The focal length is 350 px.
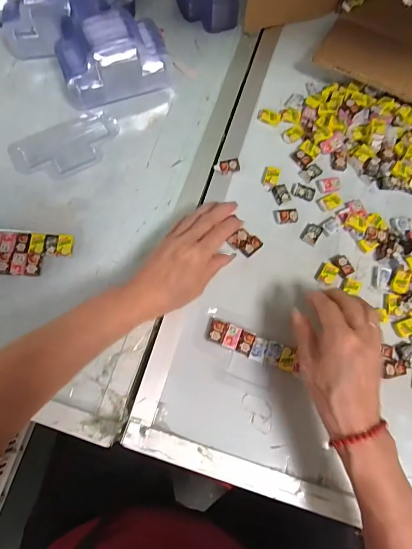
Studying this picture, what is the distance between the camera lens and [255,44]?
526mm

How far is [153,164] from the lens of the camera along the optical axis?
1.511 ft

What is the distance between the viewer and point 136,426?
1.203 feet

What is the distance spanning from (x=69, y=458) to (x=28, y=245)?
29.9 centimetres

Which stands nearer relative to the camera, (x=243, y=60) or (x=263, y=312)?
(x=263, y=312)

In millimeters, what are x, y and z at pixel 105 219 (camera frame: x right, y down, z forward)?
(-125, -68, 429)

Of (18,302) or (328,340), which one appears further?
(18,302)

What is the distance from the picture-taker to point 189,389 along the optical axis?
1.248 ft

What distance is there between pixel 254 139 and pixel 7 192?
32.9 cm

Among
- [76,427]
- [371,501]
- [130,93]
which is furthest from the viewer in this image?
[130,93]

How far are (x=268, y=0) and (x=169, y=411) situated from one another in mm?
591

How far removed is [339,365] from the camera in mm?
287

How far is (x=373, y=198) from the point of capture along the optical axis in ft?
1.50

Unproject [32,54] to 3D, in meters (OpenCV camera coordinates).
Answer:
(-0.241, -0.306, 0.481)

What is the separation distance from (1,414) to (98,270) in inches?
7.46

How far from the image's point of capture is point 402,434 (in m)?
0.37

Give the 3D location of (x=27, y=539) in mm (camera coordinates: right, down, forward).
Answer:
(-223, 332, 435)

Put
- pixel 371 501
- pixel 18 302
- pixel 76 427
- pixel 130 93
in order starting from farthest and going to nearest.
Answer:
1. pixel 130 93
2. pixel 18 302
3. pixel 76 427
4. pixel 371 501

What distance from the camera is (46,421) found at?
0.35 meters

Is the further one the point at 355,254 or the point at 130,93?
the point at 130,93

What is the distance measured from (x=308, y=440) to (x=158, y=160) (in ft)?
1.25

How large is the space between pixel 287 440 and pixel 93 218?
339 mm

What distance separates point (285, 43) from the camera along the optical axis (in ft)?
1.72
